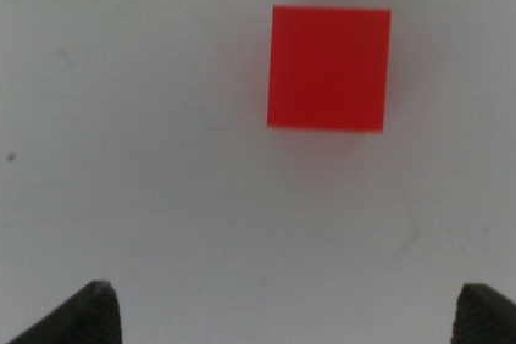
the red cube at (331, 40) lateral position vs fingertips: right 2.5cm
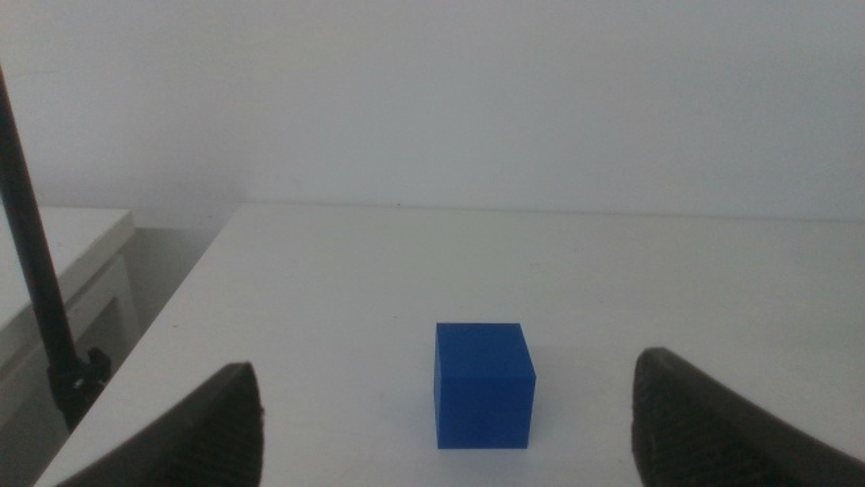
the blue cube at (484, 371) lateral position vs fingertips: right 2.3cm
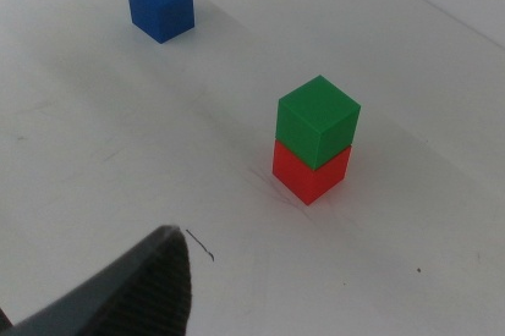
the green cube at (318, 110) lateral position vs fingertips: left 1.6cm
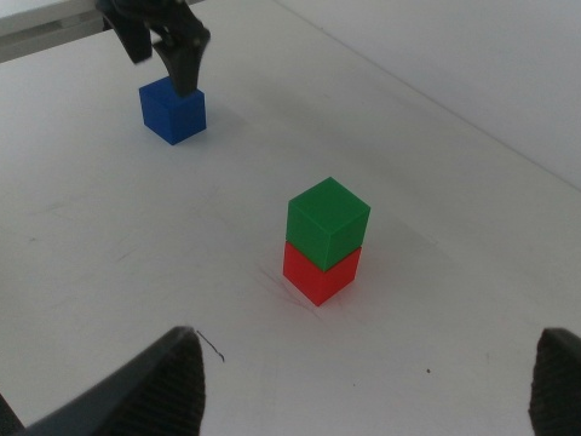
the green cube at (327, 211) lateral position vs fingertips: left 1.9cm
